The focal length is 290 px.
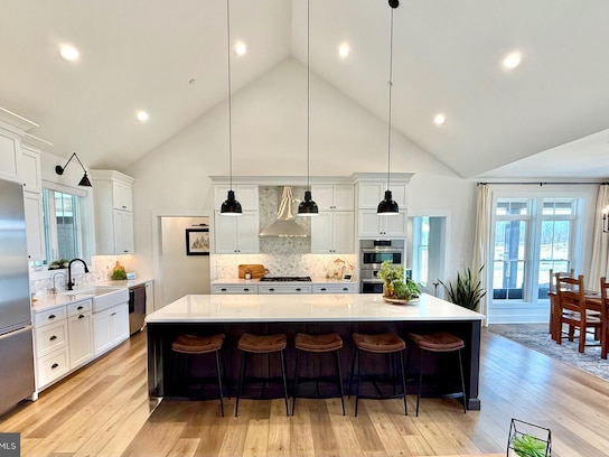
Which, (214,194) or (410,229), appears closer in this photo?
(214,194)

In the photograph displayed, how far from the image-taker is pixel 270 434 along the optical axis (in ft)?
7.86

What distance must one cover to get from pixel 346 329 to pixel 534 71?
3.17 metres

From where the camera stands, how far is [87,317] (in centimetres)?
360

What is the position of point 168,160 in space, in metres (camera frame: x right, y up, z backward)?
(-2.52, 1.25, -5.38)

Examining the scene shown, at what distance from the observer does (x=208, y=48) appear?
3.92m

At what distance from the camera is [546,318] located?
222 inches

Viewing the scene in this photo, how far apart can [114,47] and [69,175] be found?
7.29 ft

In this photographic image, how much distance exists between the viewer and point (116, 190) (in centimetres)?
488

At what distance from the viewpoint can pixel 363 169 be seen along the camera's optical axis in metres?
5.52

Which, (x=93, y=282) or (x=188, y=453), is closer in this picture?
(x=188, y=453)

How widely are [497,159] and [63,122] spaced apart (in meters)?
6.06

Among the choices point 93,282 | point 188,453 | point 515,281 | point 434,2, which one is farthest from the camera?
point 515,281

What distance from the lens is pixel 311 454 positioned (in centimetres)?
217

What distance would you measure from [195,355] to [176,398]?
40 cm

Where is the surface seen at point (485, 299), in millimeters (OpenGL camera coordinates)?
(3359, -1322, -5394)

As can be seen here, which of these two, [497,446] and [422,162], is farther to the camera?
[422,162]

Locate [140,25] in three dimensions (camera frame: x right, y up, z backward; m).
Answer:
(-1.73, 2.14, -3.06)

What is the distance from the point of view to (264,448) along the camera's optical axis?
223cm

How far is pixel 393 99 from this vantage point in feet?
15.0

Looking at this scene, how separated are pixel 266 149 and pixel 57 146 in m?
3.06

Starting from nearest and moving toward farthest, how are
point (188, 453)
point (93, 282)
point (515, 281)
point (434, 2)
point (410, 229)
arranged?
1. point (188, 453)
2. point (434, 2)
3. point (93, 282)
4. point (515, 281)
5. point (410, 229)

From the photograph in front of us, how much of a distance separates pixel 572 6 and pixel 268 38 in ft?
12.0
